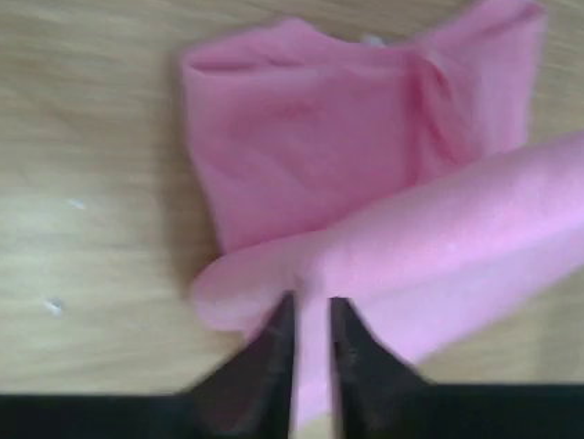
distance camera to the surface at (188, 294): 31 centimeters
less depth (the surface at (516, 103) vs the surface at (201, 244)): the surface at (201, 244)
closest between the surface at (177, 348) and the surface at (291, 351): the surface at (291, 351)
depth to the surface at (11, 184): 25 centimeters
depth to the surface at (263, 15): 28 centimeters
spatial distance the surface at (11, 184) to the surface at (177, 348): 13 centimeters
